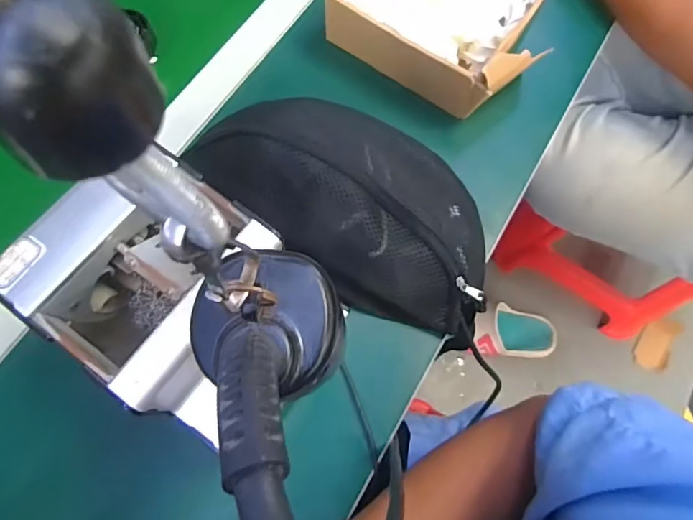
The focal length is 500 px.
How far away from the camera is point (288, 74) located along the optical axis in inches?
20.10

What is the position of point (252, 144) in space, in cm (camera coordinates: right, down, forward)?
(-7.7, -9.7, 40.7)

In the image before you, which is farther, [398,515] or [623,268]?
[623,268]

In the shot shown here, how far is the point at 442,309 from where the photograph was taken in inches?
16.55

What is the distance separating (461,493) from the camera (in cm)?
36.1

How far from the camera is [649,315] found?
1103 mm

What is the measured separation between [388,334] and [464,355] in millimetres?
627

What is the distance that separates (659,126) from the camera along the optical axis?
1.882 feet

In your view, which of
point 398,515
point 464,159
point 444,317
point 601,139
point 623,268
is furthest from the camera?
point 623,268

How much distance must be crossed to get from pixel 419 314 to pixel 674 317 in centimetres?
103.9

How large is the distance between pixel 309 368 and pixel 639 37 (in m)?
0.584

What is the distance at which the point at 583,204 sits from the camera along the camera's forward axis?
565 mm

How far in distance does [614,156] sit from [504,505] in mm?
397

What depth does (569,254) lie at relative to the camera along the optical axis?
4.084 ft

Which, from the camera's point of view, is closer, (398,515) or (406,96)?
(398,515)

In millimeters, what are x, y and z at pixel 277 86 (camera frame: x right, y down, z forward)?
(-72, -183, 509)

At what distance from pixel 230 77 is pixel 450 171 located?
0.243m

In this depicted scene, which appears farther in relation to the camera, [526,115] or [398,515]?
[526,115]

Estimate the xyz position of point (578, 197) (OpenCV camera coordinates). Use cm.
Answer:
(26.8, -7.4, 56.4)

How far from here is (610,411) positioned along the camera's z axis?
308 mm

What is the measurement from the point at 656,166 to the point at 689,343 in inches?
32.34

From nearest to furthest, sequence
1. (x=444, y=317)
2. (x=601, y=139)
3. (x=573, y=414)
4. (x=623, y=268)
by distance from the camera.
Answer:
1. (x=573, y=414)
2. (x=444, y=317)
3. (x=601, y=139)
4. (x=623, y=268)

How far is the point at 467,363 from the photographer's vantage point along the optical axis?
1.148m
